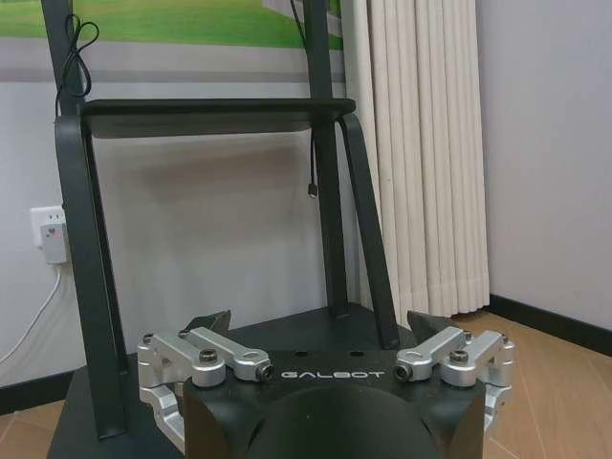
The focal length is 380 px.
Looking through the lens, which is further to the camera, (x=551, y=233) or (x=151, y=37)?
(x=551, y=233)

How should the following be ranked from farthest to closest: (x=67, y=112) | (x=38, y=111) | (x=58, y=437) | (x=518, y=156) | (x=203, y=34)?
1. (x=518, y=156)
2. (x=203, y=34)
3. (x=38, y=111)
4. (x=67, y=112)
5. (x=58, y=437)

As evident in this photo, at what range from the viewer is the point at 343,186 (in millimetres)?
970

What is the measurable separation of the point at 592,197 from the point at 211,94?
902mm

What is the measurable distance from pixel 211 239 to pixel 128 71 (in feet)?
1.38

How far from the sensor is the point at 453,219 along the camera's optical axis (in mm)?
1021

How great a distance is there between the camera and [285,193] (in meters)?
0.98

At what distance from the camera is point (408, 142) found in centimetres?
93.9

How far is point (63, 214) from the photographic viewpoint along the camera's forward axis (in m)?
0.79

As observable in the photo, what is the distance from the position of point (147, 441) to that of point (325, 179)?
0.63 meters

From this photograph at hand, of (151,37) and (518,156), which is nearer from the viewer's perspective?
(151,37)

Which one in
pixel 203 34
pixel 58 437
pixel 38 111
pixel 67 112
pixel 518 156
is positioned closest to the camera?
pixel 58 437

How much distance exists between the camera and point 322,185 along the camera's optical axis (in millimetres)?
908

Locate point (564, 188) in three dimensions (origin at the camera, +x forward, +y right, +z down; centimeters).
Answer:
(87.8, 62.6, -10.6)

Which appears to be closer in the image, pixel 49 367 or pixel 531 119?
pixel 49 367

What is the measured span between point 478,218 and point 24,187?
1114 mm

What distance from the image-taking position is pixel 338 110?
0.73 metres

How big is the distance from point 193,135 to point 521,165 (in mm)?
822

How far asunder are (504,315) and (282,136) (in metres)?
0.81

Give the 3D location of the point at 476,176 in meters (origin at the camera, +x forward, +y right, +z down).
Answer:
(1.032, 0.488, -0.158)

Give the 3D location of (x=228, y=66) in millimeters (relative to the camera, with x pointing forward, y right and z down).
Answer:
(892, -174, -401)

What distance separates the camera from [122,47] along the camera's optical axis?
0.81 meters

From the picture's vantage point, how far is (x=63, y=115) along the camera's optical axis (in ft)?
1.97
